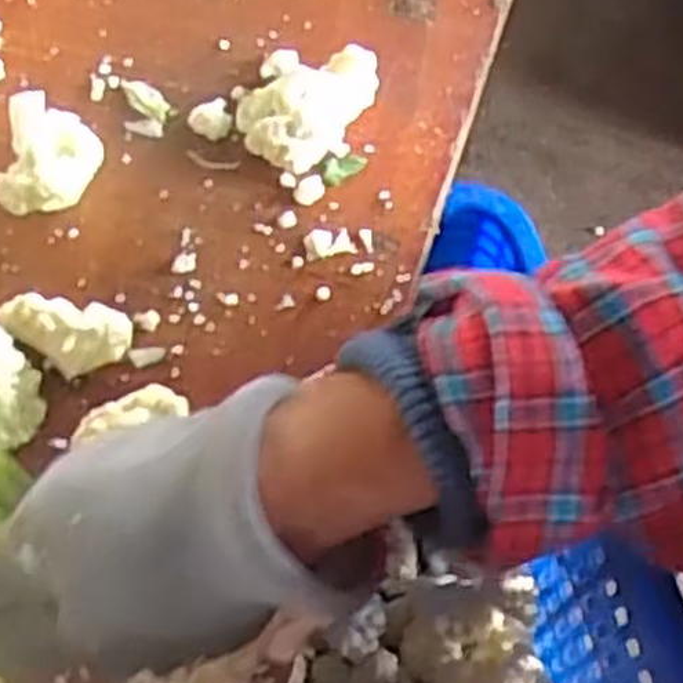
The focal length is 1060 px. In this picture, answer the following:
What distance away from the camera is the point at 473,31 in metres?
0.534

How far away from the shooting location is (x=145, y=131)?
506 mm

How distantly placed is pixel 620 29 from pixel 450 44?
0.766 meters

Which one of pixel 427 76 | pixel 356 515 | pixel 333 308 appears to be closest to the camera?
pixel 356 515

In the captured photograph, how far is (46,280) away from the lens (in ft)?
1.554

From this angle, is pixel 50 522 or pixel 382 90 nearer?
pixel 50 522

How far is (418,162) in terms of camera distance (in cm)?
50.0

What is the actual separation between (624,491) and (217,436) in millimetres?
118

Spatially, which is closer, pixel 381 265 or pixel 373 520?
pixel 373 520

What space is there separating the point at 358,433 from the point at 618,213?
0.713 meters

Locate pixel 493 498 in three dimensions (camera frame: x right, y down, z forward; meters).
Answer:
(0.043, 0.044, 0.298)

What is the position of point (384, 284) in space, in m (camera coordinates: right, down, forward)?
(0.019, -0.025, 0.472)

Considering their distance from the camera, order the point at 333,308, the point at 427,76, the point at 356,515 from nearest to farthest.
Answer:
the point at 356,515, the point at 333,308, the point at 427,76

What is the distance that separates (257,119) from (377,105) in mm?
59

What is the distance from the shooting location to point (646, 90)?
124.8 centimetres

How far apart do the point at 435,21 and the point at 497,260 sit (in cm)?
13.9

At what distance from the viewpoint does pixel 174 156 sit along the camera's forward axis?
0.498 metres

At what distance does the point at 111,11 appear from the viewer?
21.07 inches

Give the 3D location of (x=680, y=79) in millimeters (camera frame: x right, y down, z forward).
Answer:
(400, -309, 1238)

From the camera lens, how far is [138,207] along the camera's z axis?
0.489m

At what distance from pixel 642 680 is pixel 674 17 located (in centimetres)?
89.6

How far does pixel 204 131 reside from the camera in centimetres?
50.2
